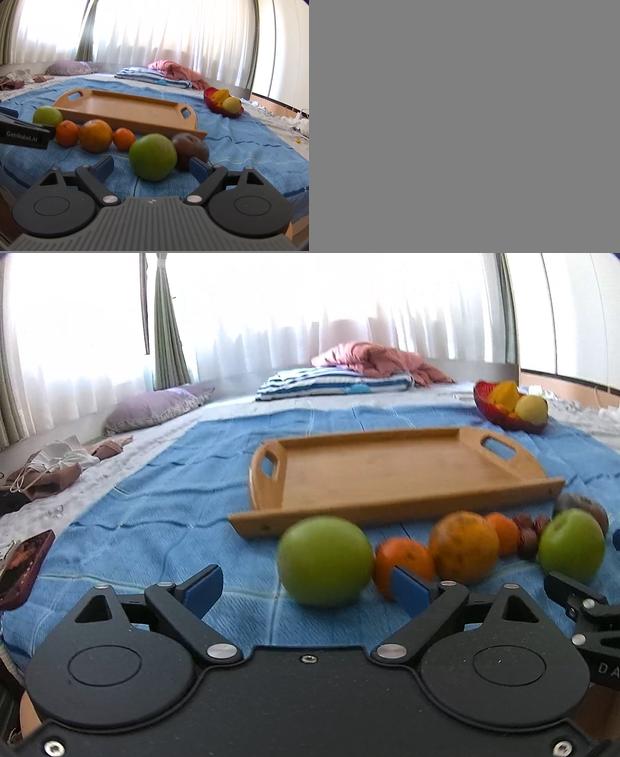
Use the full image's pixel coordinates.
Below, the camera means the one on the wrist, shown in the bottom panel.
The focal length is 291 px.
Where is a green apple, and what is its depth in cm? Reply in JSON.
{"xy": [324, 561], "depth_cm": 16.1}
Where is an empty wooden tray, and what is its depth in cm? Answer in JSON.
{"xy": [388, 474], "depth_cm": 35.0}
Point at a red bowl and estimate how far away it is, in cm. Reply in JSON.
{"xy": [503, 416], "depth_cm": 52.7}
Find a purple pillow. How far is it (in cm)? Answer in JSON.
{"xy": [152, 408], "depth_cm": 115.0}
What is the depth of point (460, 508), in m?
0.26
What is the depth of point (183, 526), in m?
0.29
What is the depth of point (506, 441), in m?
0.35
